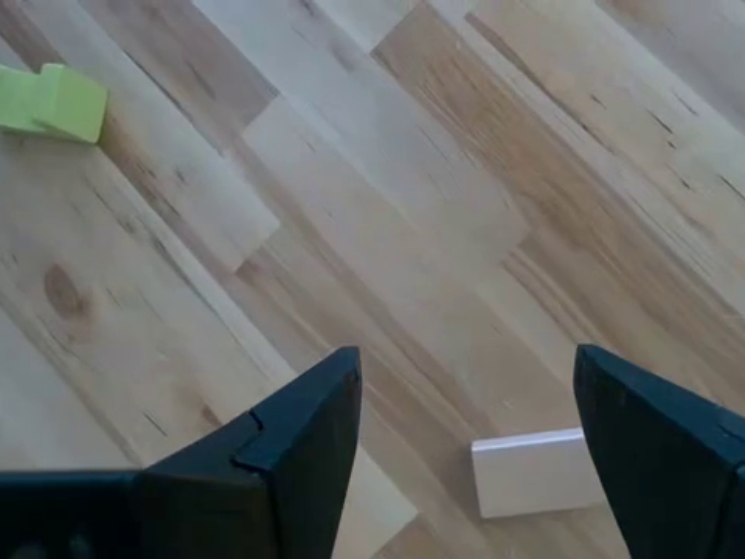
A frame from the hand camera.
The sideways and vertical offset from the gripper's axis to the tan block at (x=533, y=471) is 4 cm to the right and 10 cm down.
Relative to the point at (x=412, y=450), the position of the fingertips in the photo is higher.
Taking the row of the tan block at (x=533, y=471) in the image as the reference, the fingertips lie above it.
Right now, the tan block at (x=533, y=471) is 14 cm from the gripper tips.
